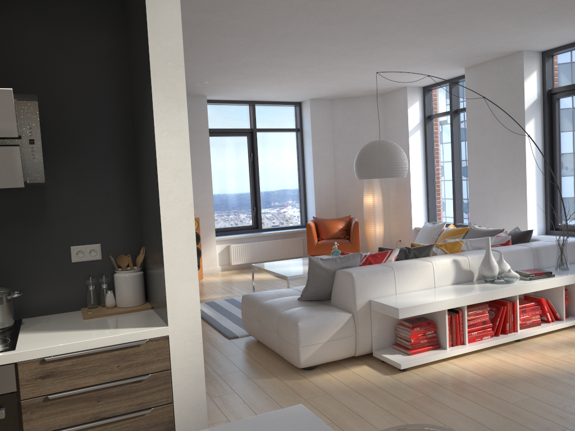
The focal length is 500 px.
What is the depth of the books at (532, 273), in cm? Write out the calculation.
Edge pixels: (516, 272), (552, 273)
Physical size ~ 32.2 cm
Size in pixels = sqrt((552 - 516)**2 + (273 - 272)**2) = 36 px
Distance = focal length * physical size / size in pixels = 500 * 32.2 / 36 = 447.2 cm
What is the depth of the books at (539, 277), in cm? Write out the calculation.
Edge pixels: (519, 278), (554, 277)
Physical size ~ 31.1 cm
Size in pixels = sqrt((554 - 519)**2 + (278 - 277)**2) = 35 px
Distance = focal length * physical size / size in pixels = 500 * 31.1 / 35 = 444.3 cm
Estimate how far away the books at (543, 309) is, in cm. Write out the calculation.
Edge pixels: (526, 294), (551, 322)
Physical size ~ 34.2 cm
Size in pixels = sqrt((551 - 526)**2 + (322 - 294)**2) = 38 px
Distance = focal length * physical size / size in pixels = 500 * 34.2 / 38 = 450.0 cm
